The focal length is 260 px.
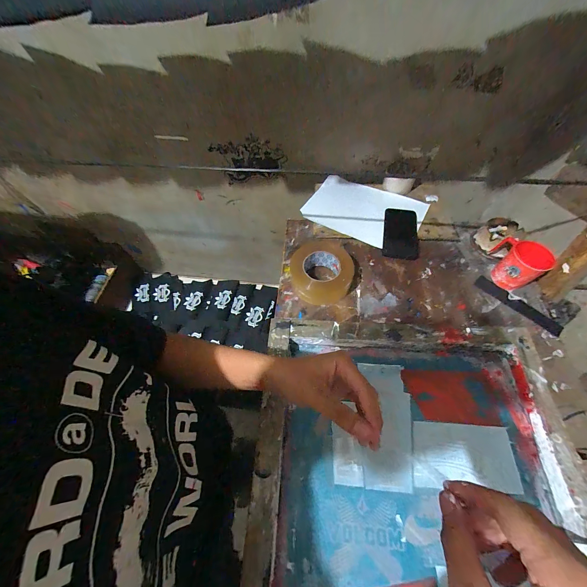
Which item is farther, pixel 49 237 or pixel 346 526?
pixel 49 237

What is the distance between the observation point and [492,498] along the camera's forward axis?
16.6cm

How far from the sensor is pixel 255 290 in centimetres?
136.2

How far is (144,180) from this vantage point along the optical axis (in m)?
0.927

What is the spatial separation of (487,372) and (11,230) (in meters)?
1.847

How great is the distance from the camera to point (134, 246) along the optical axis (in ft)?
4.160

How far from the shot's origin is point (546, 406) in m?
0.419

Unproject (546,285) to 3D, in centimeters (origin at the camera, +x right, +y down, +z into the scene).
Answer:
(52.6, -1.6, 54.8)

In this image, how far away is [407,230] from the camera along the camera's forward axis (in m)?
0.660

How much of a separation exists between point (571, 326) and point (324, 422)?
0.542 metres

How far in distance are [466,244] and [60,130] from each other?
1244 millimetres

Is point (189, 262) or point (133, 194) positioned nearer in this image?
point (133, 194)

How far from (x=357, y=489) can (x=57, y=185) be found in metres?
1.367

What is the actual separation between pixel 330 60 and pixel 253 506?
80.9cm

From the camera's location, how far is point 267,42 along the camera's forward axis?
1.865 ft

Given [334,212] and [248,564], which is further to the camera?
[334,212]

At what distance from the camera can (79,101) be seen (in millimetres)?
756

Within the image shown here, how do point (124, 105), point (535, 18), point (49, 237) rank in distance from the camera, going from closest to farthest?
1. point (535, 18)
2. point (124, 105)
3. point (49, 237)

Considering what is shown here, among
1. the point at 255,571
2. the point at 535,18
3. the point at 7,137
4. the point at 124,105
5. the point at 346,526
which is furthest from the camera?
the point at 7,137

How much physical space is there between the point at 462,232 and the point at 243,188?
662 millimetres

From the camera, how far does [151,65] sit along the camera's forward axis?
662mm

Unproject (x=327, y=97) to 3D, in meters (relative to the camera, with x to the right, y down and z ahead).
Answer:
(0.082, -0.479, 0.646)

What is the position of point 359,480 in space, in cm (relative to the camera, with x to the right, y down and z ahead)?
(10.1, 28.4, 40.1)
